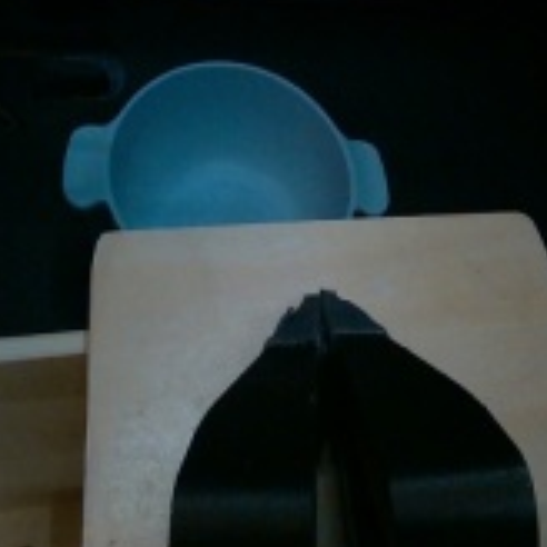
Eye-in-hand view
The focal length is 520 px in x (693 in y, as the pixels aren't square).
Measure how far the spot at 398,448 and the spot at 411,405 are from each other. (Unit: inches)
0.4
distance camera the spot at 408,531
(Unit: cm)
7.1
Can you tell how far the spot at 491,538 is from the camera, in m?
0.070
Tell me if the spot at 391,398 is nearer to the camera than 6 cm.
no
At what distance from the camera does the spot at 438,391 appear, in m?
0.091
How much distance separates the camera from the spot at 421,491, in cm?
7.2
